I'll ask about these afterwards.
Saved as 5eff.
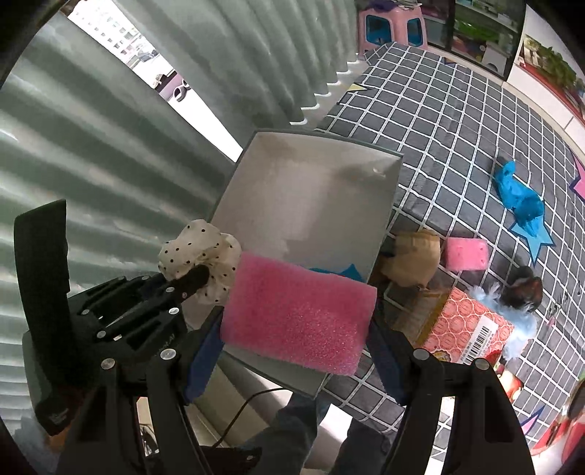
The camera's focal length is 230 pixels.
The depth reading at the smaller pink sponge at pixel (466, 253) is 23.8 cm.
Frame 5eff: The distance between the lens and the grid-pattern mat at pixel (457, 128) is 28.3 cm.
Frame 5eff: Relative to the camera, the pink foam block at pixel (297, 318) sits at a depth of 10.3 cm.
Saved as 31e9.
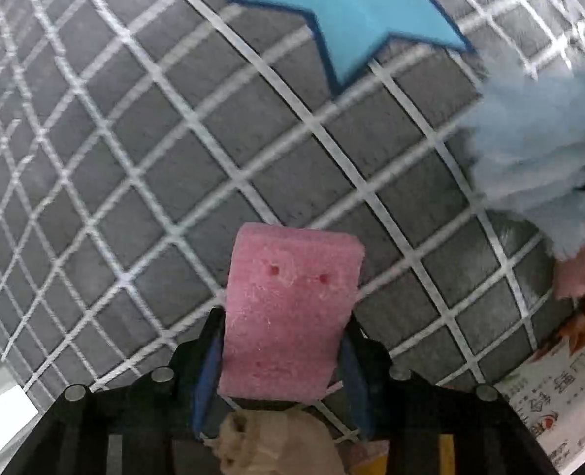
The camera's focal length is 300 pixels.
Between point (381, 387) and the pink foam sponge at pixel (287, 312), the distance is 3.8 cm.
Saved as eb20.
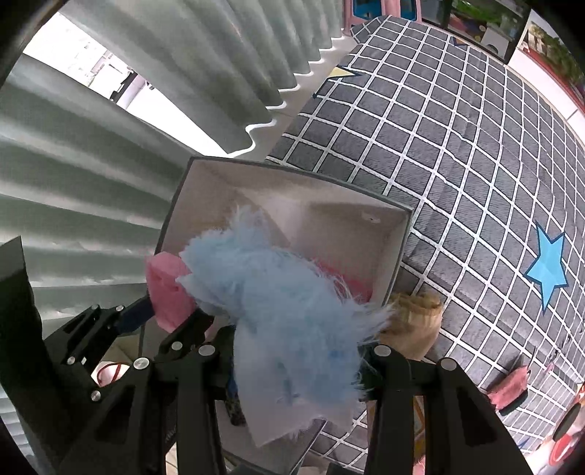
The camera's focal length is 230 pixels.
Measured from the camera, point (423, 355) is 17.9 cm away.
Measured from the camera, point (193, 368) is 6.7 cm away.
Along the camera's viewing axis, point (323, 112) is 25.5 cm out.
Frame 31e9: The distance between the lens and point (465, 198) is 12.5 cm.
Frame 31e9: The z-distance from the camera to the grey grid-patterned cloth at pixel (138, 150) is 13.5 cm.
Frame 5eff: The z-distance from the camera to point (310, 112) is 101.7 cm.
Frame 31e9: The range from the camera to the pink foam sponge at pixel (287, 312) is 9.5 cm.
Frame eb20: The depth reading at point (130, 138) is 44.9 cm.
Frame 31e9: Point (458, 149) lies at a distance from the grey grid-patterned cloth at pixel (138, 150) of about 15.6 cm.
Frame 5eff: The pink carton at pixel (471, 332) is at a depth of 12.1 cm.
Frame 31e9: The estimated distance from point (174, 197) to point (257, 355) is 8.4 cm.
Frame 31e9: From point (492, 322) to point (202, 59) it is 20.1 cm.
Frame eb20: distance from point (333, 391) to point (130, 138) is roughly 70.8 cm
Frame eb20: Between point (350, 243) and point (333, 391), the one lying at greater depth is point (350, 243).
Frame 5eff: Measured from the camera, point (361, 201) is 31.1 cm away.
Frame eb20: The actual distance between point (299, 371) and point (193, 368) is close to 3.9 cm.
